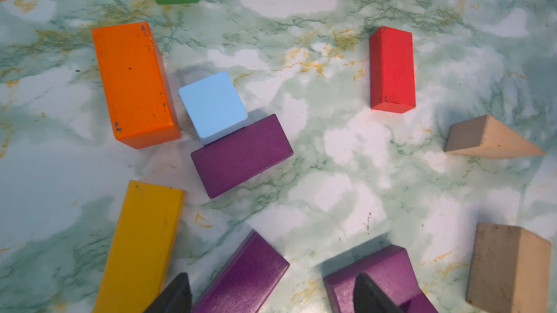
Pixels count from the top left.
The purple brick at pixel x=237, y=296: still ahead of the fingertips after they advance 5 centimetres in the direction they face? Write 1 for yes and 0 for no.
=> 0
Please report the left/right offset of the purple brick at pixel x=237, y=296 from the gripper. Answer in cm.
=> left: 1.8
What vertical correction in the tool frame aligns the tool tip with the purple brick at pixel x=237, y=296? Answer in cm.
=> down: 4.1
